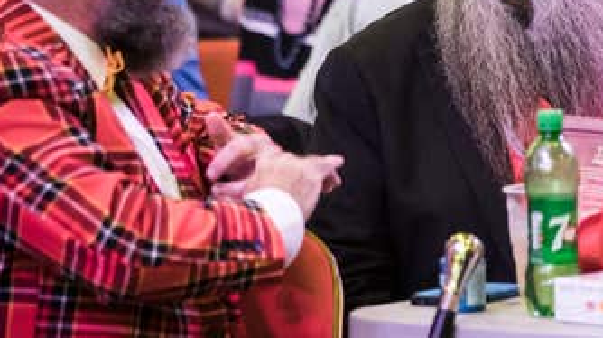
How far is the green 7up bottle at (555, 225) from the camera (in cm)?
579.5
